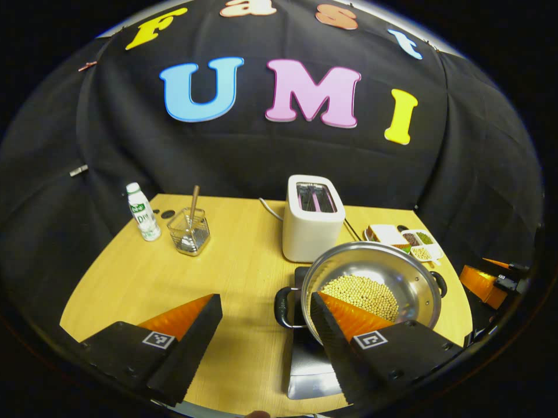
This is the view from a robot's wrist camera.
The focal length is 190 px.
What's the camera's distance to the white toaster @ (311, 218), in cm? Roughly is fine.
Looks like 37 centimeters.
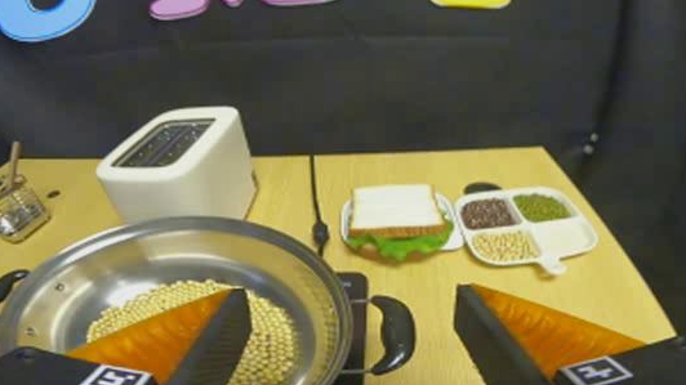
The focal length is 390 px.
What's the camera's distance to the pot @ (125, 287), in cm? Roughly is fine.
Looks like 30 centimeters.
